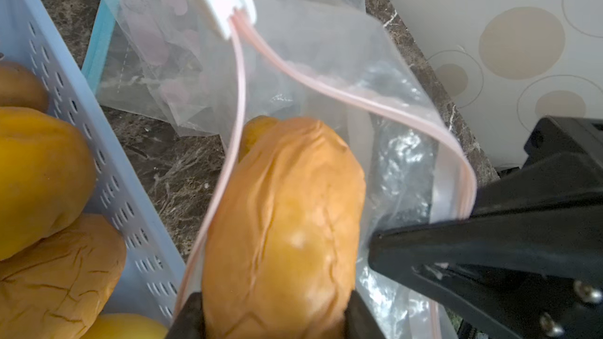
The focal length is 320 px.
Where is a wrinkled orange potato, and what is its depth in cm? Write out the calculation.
Pixel: (278, 239)
Opposite edges: (204, 258), (355, 275)
Size in the image = sqrt((355 - 204)^2 + (275 - 258)^2) = 152 px
Real size: about 4.0 cm
Depth = focal length * real size / size in the image = 320 * 4.0 / 152 = 8.4 cm
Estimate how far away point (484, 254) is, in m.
0.10
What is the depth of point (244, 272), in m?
0.08
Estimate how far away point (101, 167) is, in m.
0.17
